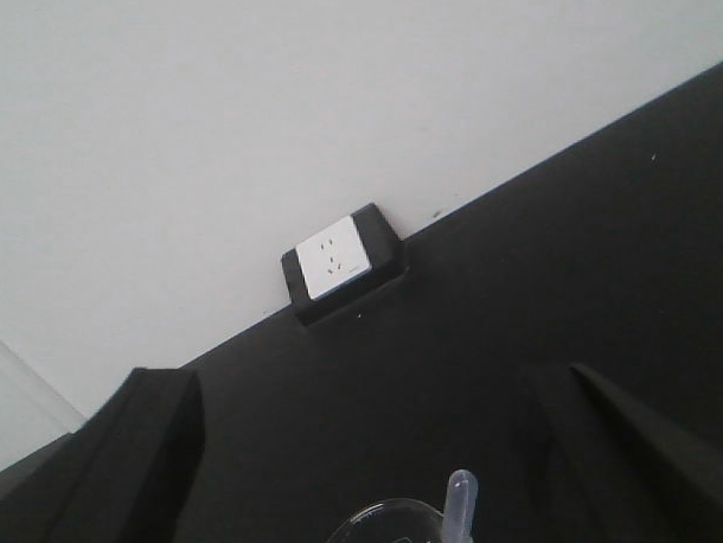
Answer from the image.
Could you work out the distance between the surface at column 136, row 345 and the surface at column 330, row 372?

I'd say 36.9 centimetres.

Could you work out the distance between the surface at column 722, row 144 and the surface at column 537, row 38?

I'd say 21.9 centimetres.

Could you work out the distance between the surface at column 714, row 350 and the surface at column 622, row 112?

I'd say 39.2 centimetres.

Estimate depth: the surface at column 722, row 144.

The depth is 51.3 centimetres.

